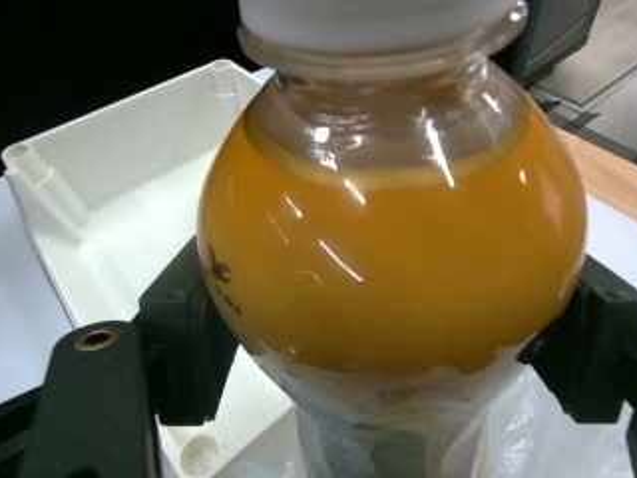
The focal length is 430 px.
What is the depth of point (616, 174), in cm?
41.2
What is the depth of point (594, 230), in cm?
34.3
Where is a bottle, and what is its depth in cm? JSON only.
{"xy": [393, 212], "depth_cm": 5.8}
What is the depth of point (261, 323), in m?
0.06
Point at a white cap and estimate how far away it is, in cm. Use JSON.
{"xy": [325, 24], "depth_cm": 5.3}
